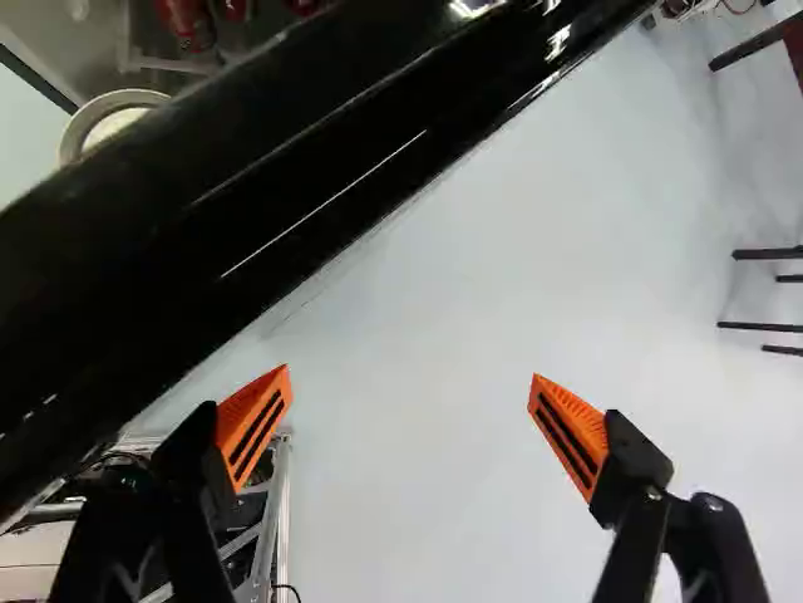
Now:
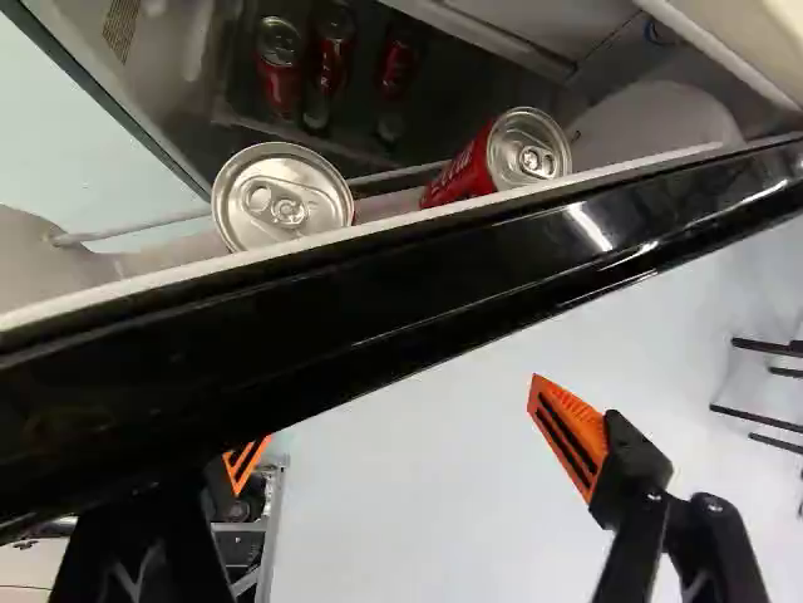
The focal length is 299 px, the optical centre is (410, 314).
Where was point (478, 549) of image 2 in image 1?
[498, 492]
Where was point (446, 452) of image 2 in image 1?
[451, 404]
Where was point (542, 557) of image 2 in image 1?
[563, 492]
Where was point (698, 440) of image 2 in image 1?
[709, 359]
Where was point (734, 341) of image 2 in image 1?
[736, 253]
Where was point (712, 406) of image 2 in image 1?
[719, 323]
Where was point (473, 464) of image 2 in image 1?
[480, 411]
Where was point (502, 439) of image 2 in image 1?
[506, 383]
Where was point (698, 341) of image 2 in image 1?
[698, 258]
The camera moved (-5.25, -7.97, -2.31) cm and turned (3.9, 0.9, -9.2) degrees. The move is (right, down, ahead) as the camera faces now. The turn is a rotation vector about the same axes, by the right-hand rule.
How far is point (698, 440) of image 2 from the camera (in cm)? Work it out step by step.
Same point in image 1: (709, 359)
Lens distortion: too large to triangulate
Estimated depth ≈ 137.4 cm
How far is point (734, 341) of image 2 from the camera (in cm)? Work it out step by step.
Same point in image 1: (736, 253)
Lens distortion: too large to triangulate
Estimated depth ≈ 141.6 cm
